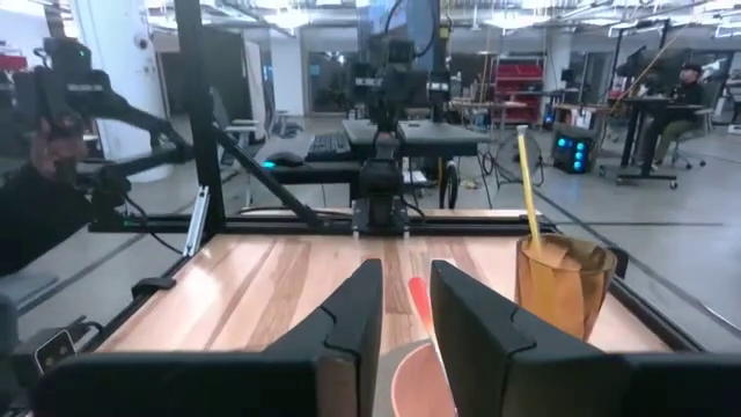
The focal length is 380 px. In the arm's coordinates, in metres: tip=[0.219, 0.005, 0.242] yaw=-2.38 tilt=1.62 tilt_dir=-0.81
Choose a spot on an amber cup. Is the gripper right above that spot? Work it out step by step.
Amber cup: pixel (564, 276)
Where the gripper would land: below the picture
Gap right in the picture ≈ 0.163 m
Gap up in the picture ≈ 0.201 m
Picture right, in the arm's axes = (cos(yaw), sin(yaw)) = (cos(-2.38), sin(-2.38)) = (-0.724, -0.690)
Picture up, in the arm's axes = (-sin(yaw), cos(yaw)) = (0.690, -0.724)
Move = gap right × picture right + gap up × picture up = 0.163 × (-0.724, -0.690) + 0.201 × (0.690, -0.724) = (0.021, -0.258) m
New position = tip + move = (0.219, 0.005) + (0.021, -0.258) = (0.240, -0.253) m
Distance to move = √(0.021² + (-0.258)²) = 0.259 m
Lined up (within 0.02 m)? 0.259 ≥ 0.02, so no
